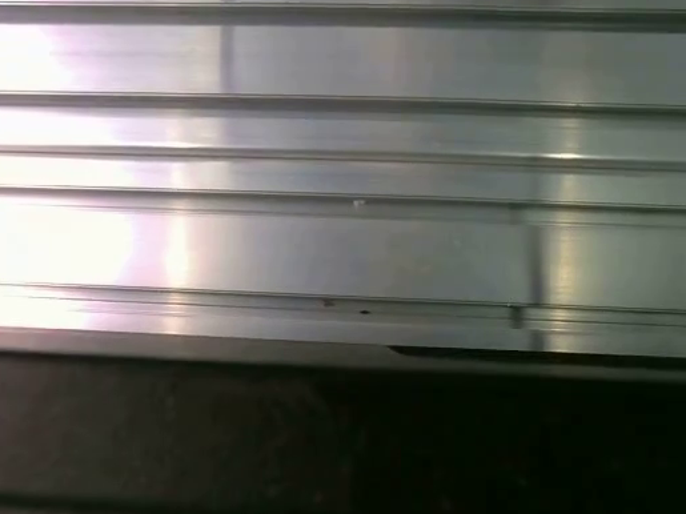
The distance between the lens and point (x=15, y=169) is 0.227 m.
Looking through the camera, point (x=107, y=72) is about 0.224 m away.
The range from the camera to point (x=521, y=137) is 0.218 m.
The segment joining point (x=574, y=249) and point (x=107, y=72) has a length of 0.207 m.
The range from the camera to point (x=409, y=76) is 0.220 m.
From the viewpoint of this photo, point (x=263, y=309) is 0.224 m away.
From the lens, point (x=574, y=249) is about 0.216 m away.
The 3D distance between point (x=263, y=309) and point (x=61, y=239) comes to 0.091 m.
